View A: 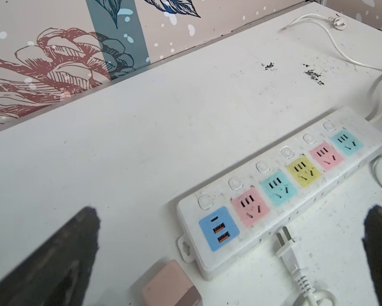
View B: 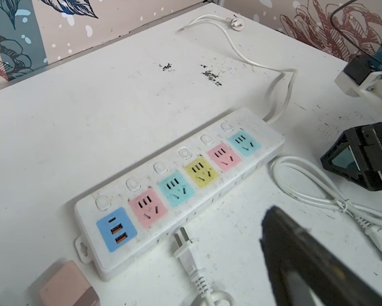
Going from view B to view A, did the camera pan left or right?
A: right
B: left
B
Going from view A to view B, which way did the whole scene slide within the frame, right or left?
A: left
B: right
A
